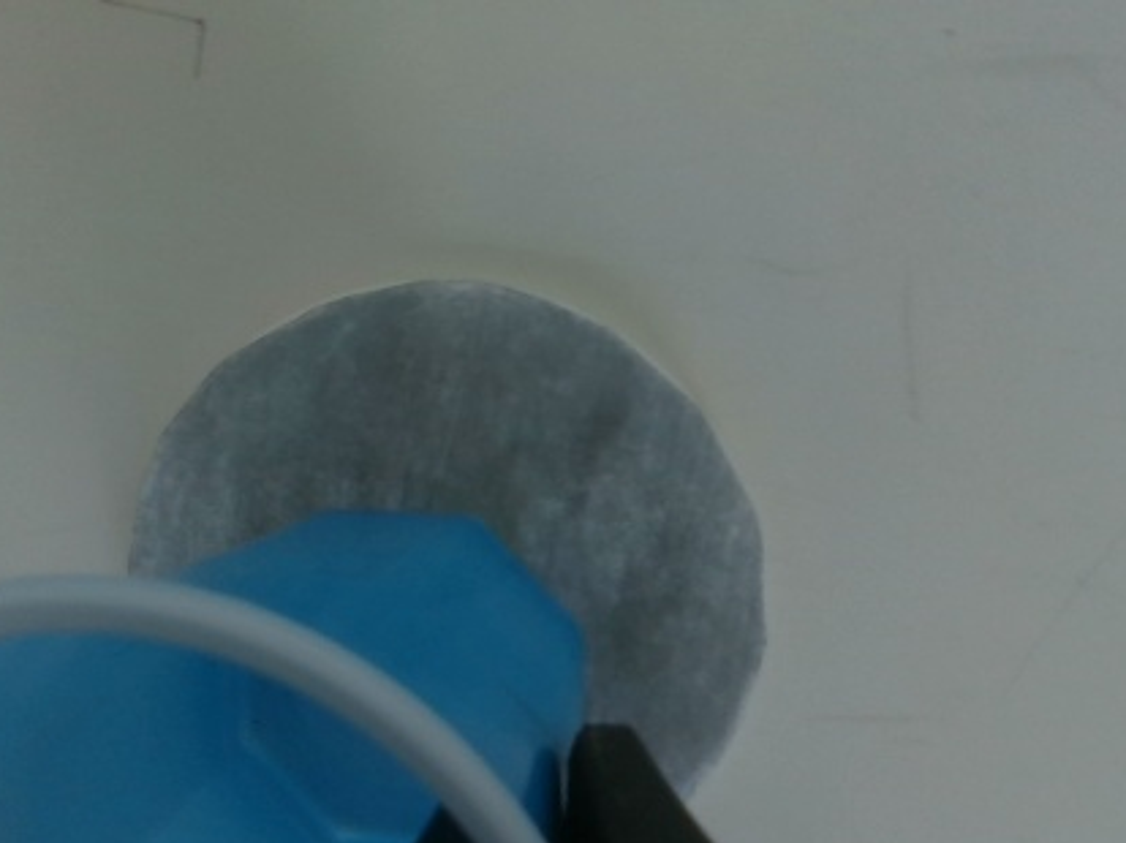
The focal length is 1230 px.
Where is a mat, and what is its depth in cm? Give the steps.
Pixel: (512, 447)
Edge pixels: (202, 381), (763, 605)
Size in the image = sqrt((763 - 202)^2 + (605 - 381)^2) = 604 px
True size ≈ 8.6 cm
Distance = focal length * true size / size in the image = 1230 * 8.6 / 604 = 17.5 cm
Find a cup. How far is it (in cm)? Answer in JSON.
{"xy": [131, 800], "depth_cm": 16.7}
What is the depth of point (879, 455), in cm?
17.3
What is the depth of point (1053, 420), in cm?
17.1
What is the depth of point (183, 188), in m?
0.176
